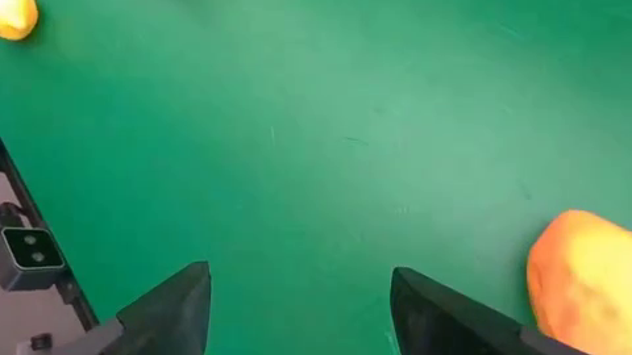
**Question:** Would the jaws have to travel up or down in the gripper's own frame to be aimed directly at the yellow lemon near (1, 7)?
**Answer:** up

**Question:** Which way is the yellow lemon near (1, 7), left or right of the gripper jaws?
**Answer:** left

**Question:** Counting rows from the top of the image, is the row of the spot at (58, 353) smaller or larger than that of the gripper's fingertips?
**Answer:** larger

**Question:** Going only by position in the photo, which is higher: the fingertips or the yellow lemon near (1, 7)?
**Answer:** the yellow lemon near (1, 7)

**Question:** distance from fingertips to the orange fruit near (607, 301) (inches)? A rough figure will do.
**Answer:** about 6 inches

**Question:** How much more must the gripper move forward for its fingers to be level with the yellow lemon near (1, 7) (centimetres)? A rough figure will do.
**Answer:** about 33 centimetres

